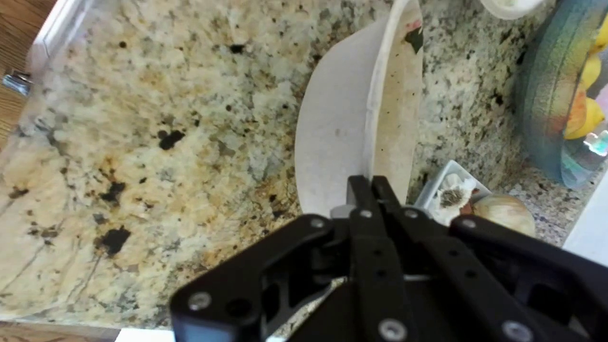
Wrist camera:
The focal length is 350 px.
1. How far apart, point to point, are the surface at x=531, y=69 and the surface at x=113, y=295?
roughly 20.4 inches
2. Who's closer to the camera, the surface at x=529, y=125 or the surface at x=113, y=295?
the surface at x=113, y=295
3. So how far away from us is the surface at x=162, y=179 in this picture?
roughly 9.6 inches
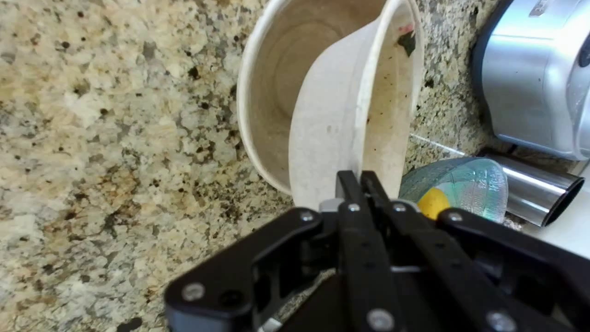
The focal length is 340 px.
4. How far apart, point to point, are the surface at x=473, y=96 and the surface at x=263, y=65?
roughly 15.4 inches
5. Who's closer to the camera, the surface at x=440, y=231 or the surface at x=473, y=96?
the surface at x=440, y=231
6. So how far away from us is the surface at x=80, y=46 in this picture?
roughly 9.1 inches
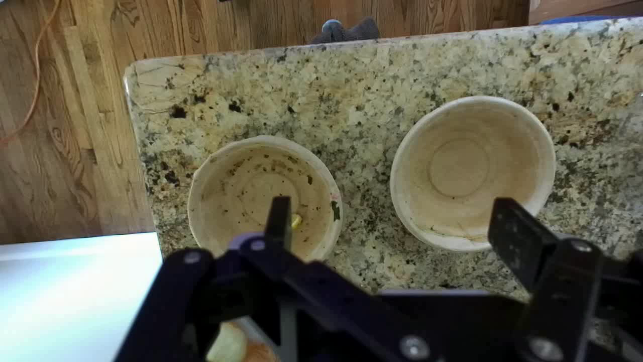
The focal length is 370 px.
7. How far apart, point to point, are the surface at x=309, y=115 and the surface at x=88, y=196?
roughly 62.4 inches
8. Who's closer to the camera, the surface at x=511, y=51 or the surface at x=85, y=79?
the surface at x=511, y=51
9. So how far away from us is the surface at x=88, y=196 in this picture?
roughly 66.3 inches
